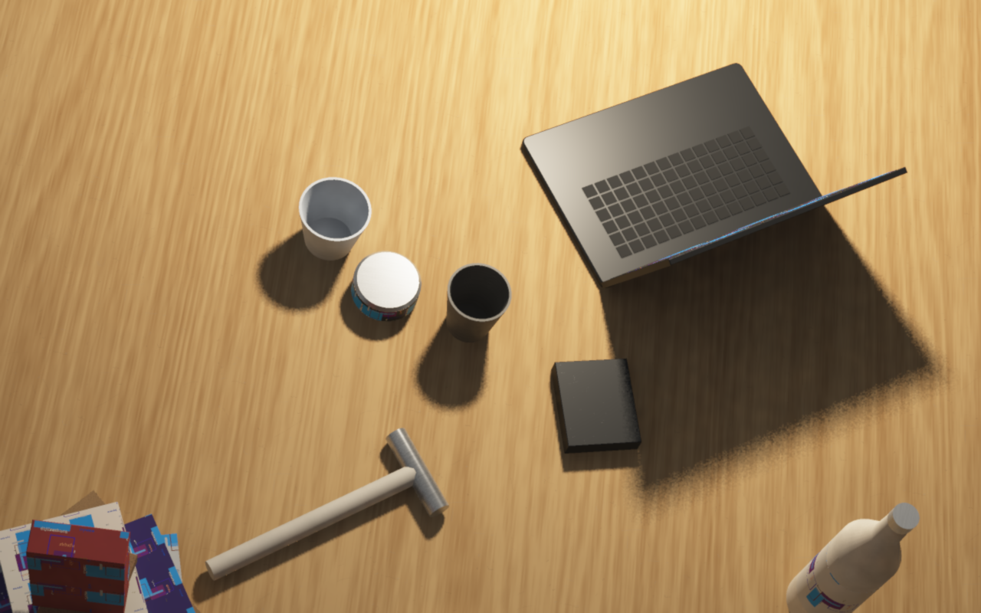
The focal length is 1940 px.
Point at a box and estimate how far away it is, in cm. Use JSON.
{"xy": [595, 405], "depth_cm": 238.2}
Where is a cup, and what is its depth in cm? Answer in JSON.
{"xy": [333, 217], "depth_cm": 245.6}
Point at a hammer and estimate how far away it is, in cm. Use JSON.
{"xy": [341, 508], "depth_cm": 226.5}
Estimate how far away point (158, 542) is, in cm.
216.1
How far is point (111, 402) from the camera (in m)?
2.300
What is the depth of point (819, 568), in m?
2.227
